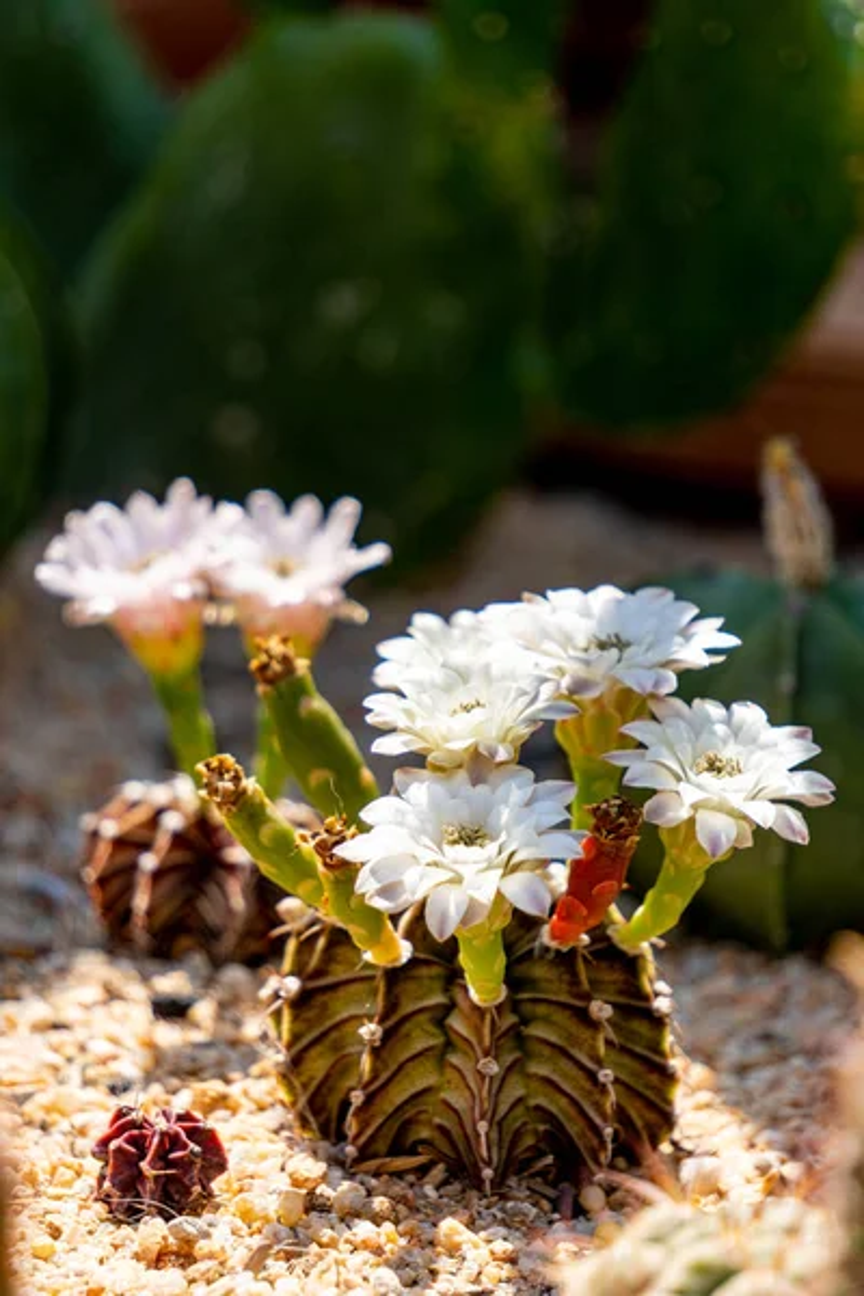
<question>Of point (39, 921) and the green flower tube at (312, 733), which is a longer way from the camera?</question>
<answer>point (39, 921)</answer>
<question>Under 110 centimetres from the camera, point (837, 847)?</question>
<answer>yes</answer>
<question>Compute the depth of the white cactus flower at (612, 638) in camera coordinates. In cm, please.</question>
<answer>45.0</answer>
